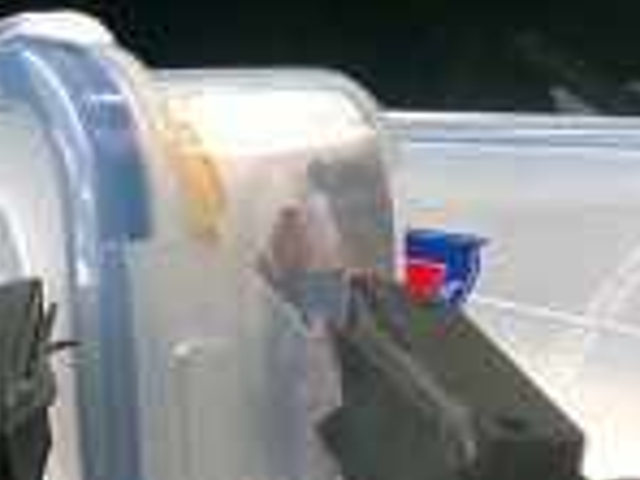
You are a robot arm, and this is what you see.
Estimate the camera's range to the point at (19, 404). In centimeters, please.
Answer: 7 centimeters
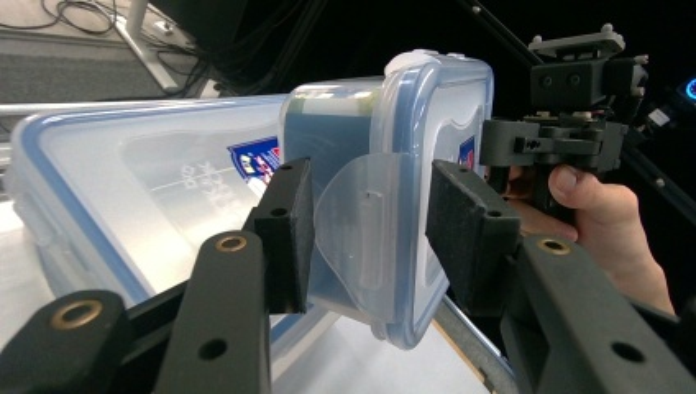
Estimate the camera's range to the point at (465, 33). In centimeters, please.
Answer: 120 centimeters
